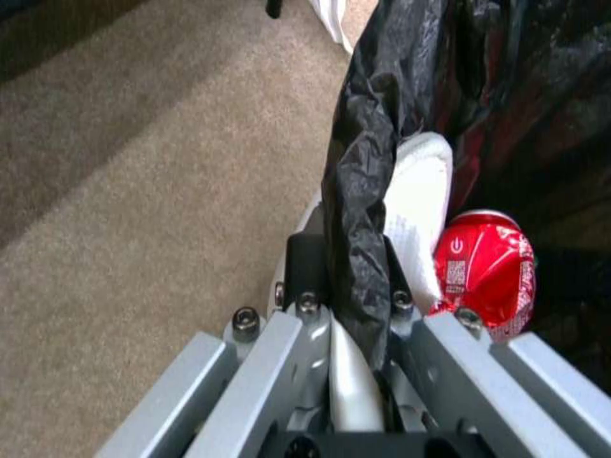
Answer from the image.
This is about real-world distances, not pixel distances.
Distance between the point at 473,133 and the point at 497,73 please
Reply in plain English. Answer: Between the point at 473,133 and the point at 497,73, the distance is 1in.
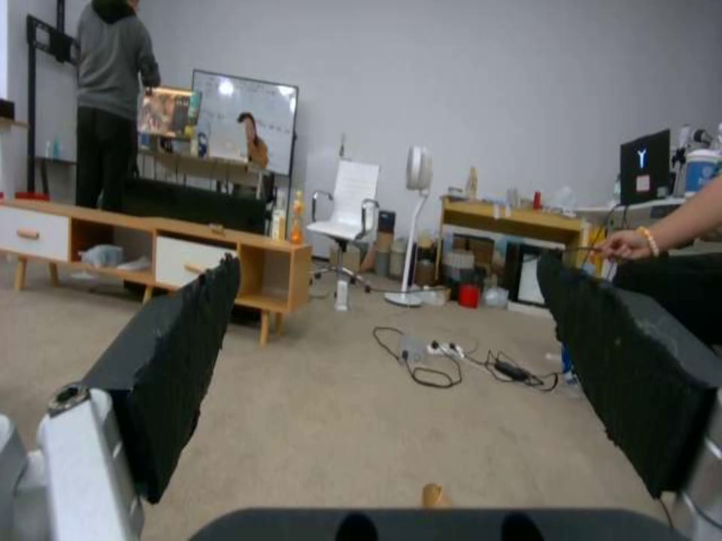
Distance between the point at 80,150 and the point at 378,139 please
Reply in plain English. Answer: Between the point at 80,150 and the point at 378,139, the distance is 126in.
